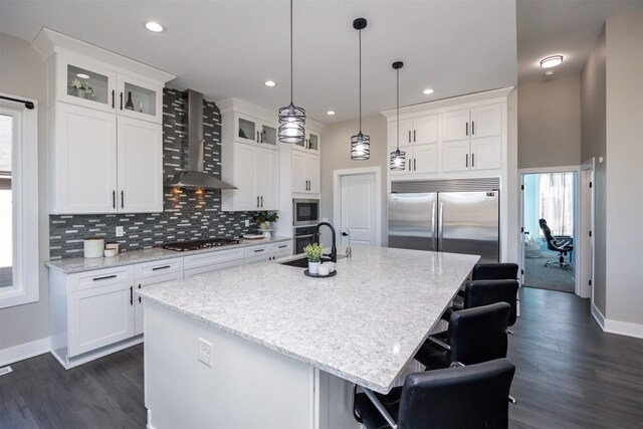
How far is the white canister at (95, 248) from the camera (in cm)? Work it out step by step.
Endpoints: (83, 248), (104, 248)
True size ≈ 20.8 cm
Size in the image = 104 - 83 = 21 px
Focal length ≈ 300 px
Depth = focal length * true size / size in the image = 300 * 20.8 / 21 = 297.1 cm
